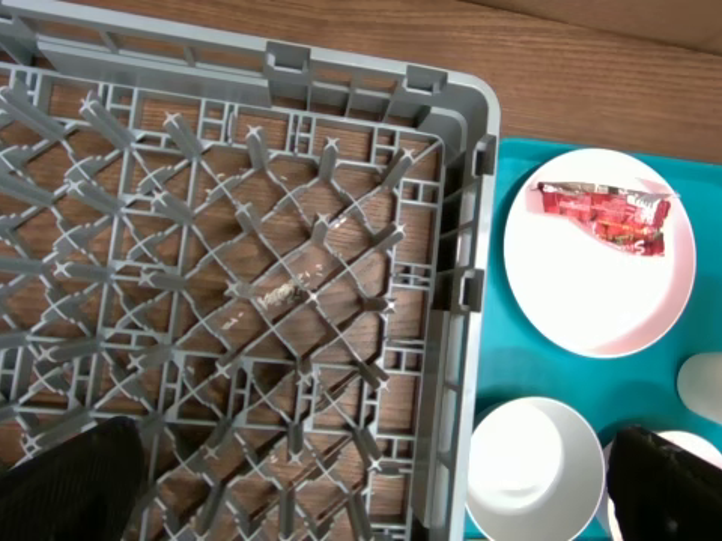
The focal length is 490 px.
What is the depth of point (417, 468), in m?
0.387
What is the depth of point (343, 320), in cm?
40.1
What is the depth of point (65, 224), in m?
0.372
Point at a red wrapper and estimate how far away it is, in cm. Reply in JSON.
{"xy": [618, 212], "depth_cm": 43.4}
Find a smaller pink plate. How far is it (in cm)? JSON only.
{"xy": [602, 295], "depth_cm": 44.8}
